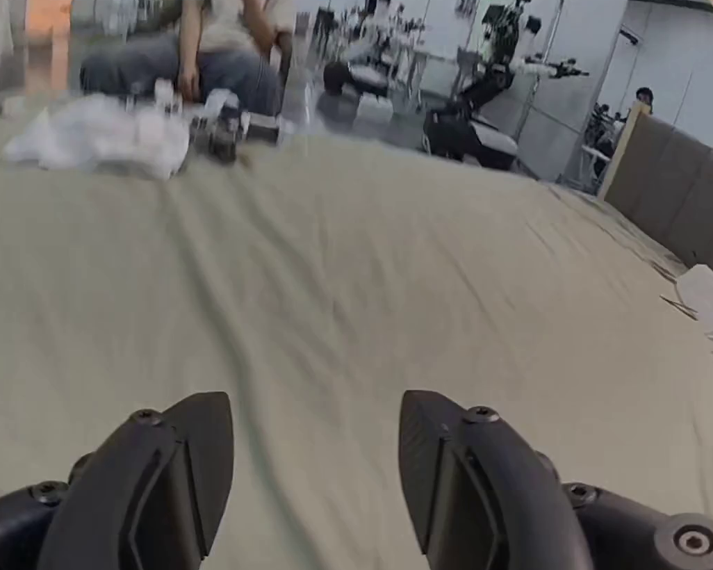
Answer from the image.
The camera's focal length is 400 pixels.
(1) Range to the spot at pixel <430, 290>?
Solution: From the lens, the spot at pixel <430, 290> is about 51.7 centimeters away.
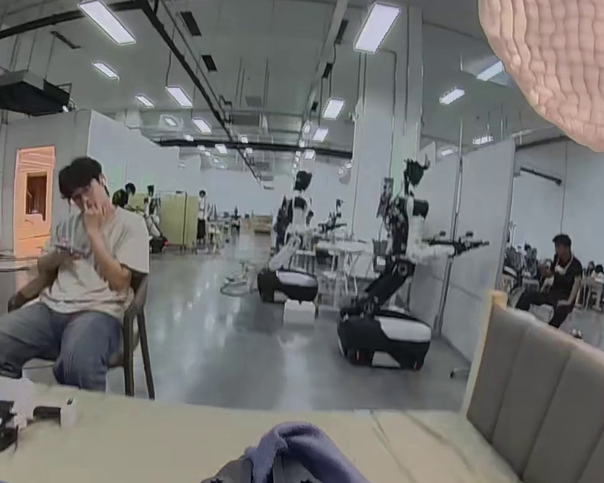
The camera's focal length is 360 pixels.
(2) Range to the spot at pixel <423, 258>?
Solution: From the lens, the spot at pixel <423, 258> is about 245.8 centimeters away.
